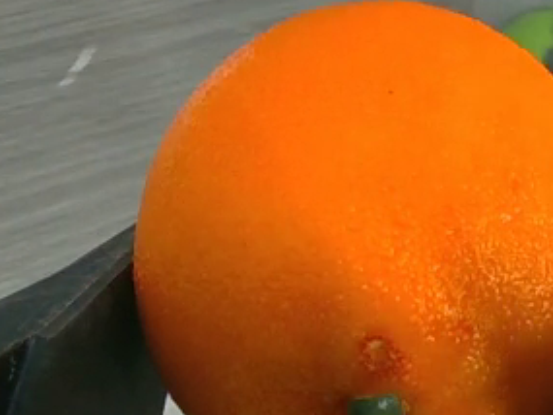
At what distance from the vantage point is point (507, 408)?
0.10m

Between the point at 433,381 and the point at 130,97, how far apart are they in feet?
1.00

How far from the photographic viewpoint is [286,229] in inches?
3.77

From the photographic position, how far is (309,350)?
0.10 metres

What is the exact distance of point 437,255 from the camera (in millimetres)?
93

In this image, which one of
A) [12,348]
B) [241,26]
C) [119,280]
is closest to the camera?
[12,348]

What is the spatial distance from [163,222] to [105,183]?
0.28 m

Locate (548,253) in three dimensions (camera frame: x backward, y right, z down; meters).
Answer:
(-0.095, 0.035, 0.006)

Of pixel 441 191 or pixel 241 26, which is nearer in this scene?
pixel 441 191

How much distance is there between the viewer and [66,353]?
9.7 cm

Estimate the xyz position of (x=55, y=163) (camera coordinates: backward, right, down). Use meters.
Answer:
(-0.368, -0.101, -0.021)

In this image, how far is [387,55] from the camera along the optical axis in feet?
0.33

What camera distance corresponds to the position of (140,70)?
0.38 metres

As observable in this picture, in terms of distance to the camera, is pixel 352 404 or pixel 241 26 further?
pixel 241 26

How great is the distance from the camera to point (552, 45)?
341 millimetres

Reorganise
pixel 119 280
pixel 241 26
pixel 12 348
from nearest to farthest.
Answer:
pixel 12 348
pixel 119 280
pixel 241 26

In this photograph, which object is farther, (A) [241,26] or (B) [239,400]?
(A) [241,26]

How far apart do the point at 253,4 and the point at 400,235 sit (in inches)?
12.60

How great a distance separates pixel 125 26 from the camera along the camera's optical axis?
37.5cm

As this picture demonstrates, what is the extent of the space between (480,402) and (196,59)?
314 mm

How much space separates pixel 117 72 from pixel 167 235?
285 mm

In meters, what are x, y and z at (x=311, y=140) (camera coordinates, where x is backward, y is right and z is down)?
(-0.097, 0.005, -0.009)
